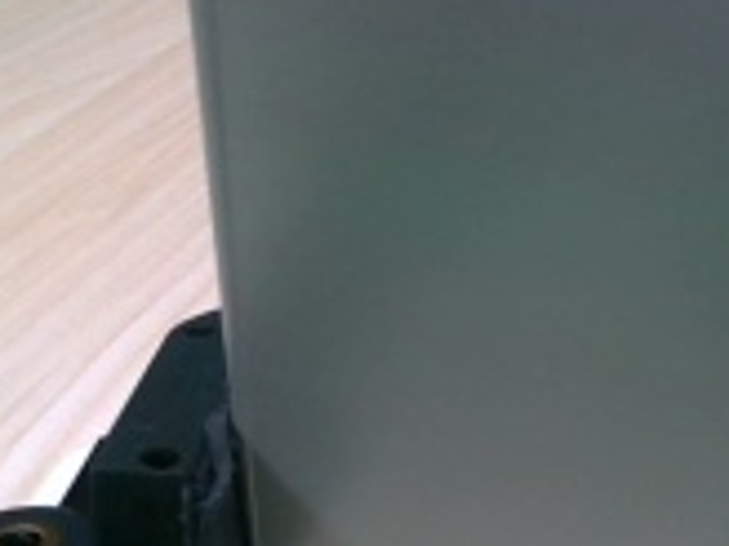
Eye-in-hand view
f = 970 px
### Please report how much more distance separates the camera from the spot at pixel (117, 144) than from the spot at pixel (197, 304). Use cm.
About 7 centimetres.

### Give me the range from the camera to the spot at pixel (6, 286). Use cm.
About 36 centimetres.

### Does the spot at pixel (77, 95) or the spot at pixel (20, 224) sit farther from the camera?
The spot at pixel (77, 95).

### Calculate the distance from the spot at pixel (117, 144) to the spot at pixel (20, 224). Use cm.
About 6 centimetres.

### What is the true 3D distance from the spot at pixel (77, 95) to the spot at pixel (6, 286)? Use cm.
About 13 centimetres.

